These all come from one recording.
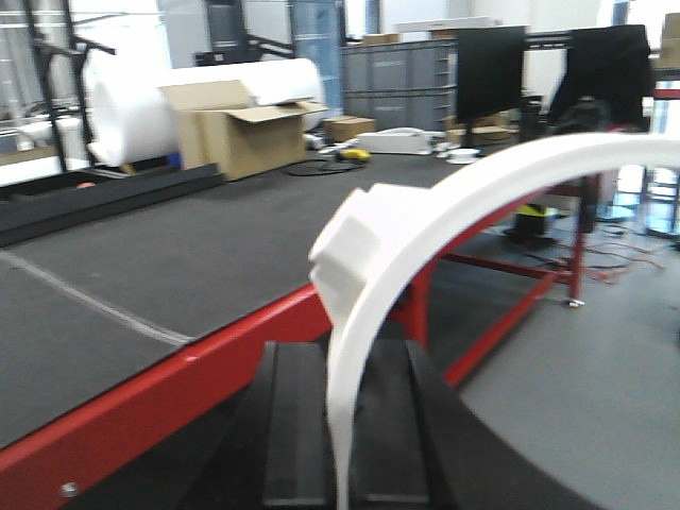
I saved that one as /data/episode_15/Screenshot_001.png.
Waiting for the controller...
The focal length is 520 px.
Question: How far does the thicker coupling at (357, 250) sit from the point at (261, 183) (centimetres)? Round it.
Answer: Estimated: 183cm.

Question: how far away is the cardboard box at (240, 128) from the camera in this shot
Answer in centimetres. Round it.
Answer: Close to 194cm.

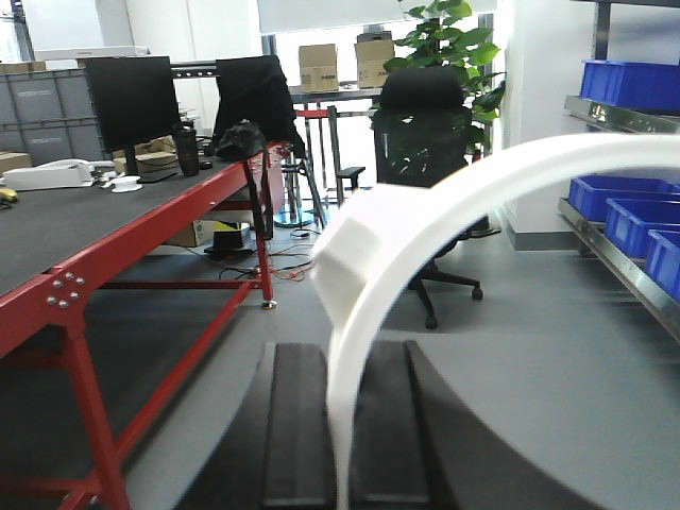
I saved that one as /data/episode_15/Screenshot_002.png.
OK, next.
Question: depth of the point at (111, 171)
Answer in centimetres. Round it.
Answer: About 225cm from the camera.

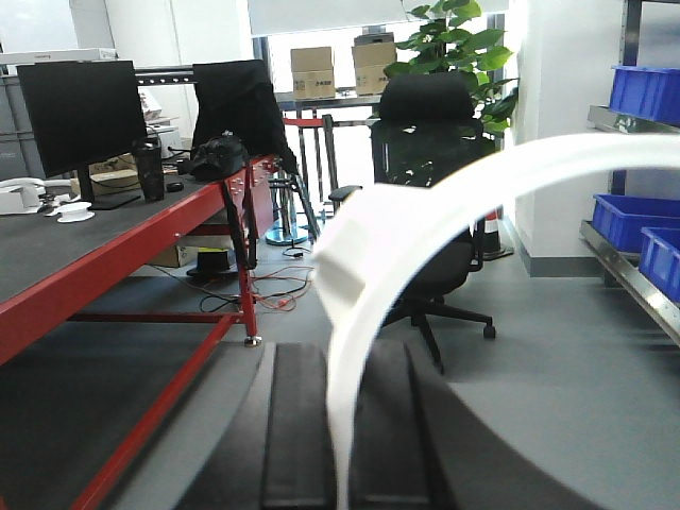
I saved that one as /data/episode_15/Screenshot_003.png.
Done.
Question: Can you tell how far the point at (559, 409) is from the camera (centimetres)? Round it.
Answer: It's roughly 173cm from the lens.

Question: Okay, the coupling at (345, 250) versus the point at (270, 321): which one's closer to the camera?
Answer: It's the coupling at (345, 250).

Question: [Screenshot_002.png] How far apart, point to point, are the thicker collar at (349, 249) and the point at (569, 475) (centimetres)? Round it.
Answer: Around 165cm, point to point.

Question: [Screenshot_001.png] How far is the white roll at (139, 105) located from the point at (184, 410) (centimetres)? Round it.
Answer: Roughly 160cm.

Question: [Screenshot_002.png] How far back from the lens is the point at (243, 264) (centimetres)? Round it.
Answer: 308cm, roughly.

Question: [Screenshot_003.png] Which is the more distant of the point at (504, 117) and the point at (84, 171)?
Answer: The point at (504, 117) is more distant.

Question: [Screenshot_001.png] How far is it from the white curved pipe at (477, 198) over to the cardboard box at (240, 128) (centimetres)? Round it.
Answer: Estimated: 193cm.

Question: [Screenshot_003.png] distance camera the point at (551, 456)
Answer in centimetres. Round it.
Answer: It's roughly 155cm from the lens.

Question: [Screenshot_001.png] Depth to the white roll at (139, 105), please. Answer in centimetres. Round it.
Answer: I'd estimate 207cm.

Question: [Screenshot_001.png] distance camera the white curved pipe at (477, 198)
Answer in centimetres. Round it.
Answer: Estimated at 9cm.

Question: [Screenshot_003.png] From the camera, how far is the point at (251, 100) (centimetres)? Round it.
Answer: Depth: 227cm.

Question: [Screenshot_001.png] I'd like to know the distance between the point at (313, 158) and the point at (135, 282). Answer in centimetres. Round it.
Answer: Close to 129cm.

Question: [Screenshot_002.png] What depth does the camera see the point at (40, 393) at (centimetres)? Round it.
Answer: Looks like 205cm.

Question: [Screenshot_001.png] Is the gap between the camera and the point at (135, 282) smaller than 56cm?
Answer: no

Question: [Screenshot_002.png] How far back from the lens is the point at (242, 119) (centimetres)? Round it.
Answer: That's 266cm.

